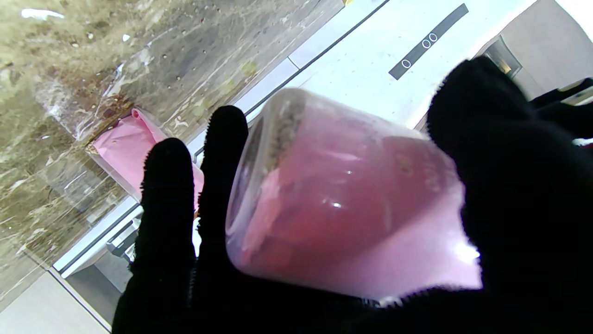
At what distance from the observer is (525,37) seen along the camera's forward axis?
2.859 feet

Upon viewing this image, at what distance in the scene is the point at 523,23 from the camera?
87.4 cm

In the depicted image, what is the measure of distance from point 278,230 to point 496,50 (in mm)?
1124

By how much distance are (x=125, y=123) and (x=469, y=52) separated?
0.996m

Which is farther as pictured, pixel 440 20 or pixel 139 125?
pixel 440 20

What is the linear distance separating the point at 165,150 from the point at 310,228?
0.075 m

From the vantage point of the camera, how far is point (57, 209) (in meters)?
0.272

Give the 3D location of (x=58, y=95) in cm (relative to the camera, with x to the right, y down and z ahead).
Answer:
(-13.4, -4.1, 14.6)

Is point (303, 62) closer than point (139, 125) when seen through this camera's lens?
No

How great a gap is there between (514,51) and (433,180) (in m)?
1.145

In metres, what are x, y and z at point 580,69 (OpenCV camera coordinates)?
(1.083, -0.356, 0.910)

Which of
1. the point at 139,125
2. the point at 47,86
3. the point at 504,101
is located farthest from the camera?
the point at 139,125

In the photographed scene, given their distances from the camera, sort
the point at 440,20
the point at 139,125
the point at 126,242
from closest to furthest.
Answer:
the point at 139,125 < the point at 126,242 < the point at 440,20

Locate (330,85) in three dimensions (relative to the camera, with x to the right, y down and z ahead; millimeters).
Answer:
(115, -219, 690)

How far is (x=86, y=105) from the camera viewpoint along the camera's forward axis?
0.566ft

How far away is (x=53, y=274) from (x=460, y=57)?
3.963 feet

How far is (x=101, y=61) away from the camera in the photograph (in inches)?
5.94

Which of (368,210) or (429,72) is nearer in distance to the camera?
(368,210)

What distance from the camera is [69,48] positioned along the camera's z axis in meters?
0.127

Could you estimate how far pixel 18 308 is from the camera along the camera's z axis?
0.477 m

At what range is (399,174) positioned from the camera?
3.22 inches

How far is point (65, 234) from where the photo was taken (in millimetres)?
364
